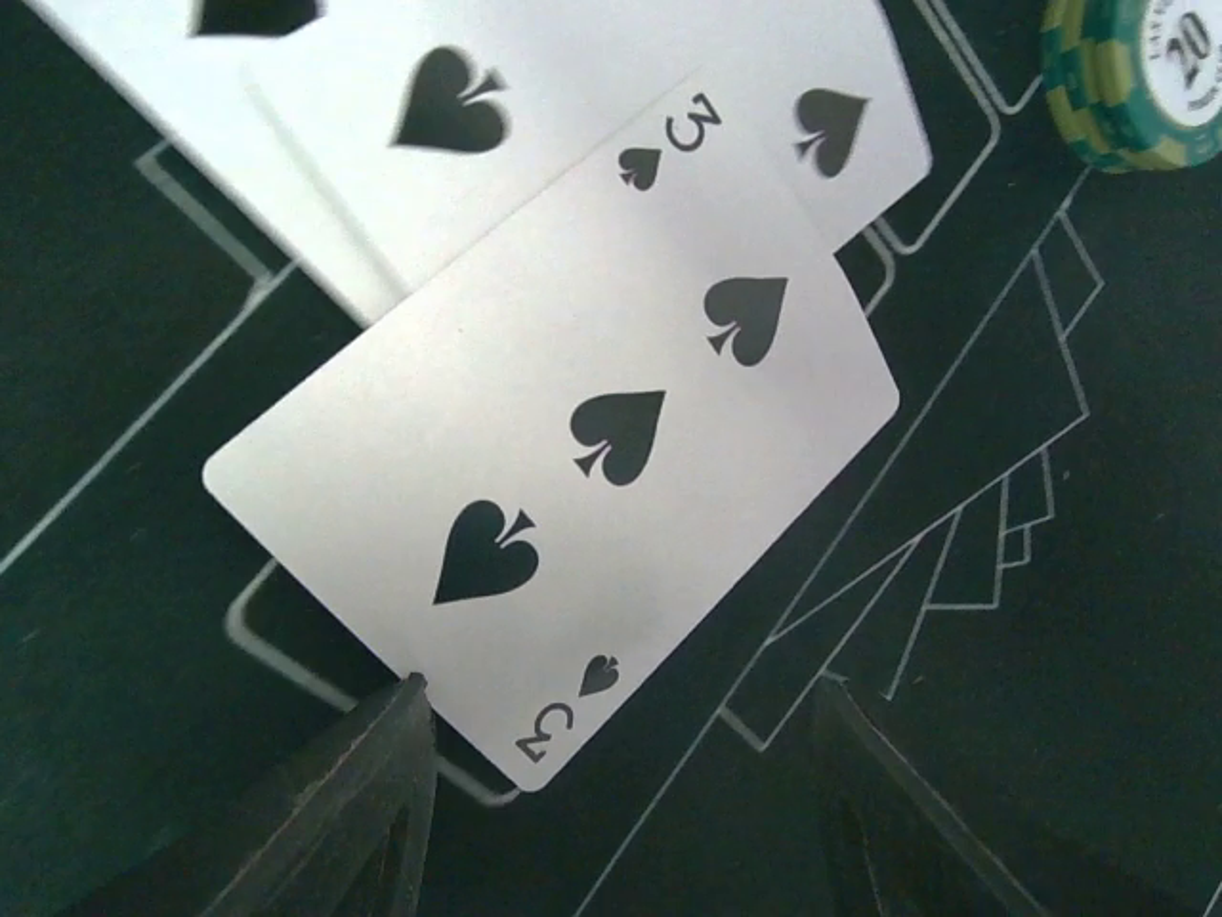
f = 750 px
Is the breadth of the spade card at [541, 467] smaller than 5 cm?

no

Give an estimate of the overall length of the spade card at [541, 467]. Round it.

It comes to about 9 cm.

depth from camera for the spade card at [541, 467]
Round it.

Approximately 10 cm.

